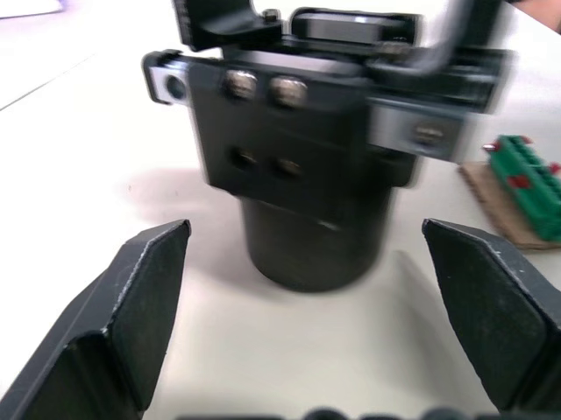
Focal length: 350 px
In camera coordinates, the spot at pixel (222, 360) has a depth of 8.7 cm.
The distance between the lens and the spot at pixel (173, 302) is 8.7 cm.
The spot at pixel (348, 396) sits 7.9 cm from the camera.
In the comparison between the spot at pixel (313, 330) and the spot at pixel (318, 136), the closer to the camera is the spot at pixel (318, 136).
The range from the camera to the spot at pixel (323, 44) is 8.4 cm.
